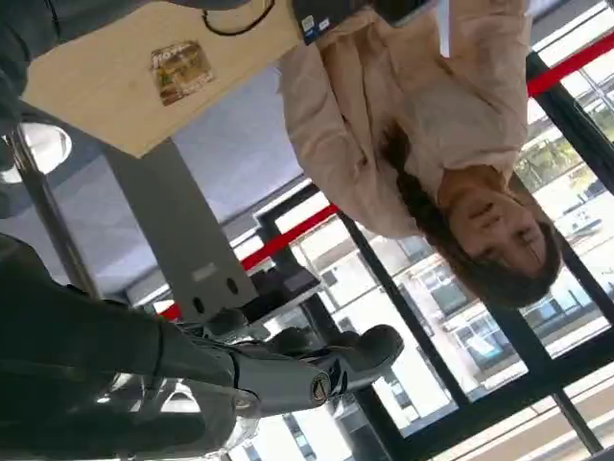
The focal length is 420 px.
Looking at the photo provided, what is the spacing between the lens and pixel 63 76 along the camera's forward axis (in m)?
0.445

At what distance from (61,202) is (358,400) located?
2.643m

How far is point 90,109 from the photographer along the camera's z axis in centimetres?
50.9

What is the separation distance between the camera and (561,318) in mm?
3300

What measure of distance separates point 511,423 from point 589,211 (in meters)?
1.807

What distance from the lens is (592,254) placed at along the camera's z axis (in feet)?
10.884

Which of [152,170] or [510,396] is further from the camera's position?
[510,396]

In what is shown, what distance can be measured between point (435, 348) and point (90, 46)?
3417mm

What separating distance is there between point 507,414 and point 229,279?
295.1cm

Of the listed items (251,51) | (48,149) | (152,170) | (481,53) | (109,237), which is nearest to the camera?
(251,51)

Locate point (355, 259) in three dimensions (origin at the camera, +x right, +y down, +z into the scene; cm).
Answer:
(42.4, 25.9, 368.5)

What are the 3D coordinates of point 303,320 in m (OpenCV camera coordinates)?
(-0.032, 0.781, 3.614)

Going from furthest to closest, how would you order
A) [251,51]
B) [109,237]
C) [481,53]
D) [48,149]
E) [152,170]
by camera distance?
1. [109,237]
2. [48,149]
3. [152,170]
4. [481,53]
5. [251,51]

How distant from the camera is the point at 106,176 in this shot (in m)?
1.895

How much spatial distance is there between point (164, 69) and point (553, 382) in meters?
3.531

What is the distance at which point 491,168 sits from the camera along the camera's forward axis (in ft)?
2.657

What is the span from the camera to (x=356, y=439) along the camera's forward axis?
345.1 centimetres

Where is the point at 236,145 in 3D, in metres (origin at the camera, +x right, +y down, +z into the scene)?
(-0.408, -0.490, 2.388)

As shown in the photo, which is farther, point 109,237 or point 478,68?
point 109,237

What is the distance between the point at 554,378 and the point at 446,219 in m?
3.019

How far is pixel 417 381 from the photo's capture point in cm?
339.0

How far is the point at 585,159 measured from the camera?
3334 mm

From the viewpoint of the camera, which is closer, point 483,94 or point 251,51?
point 251,51
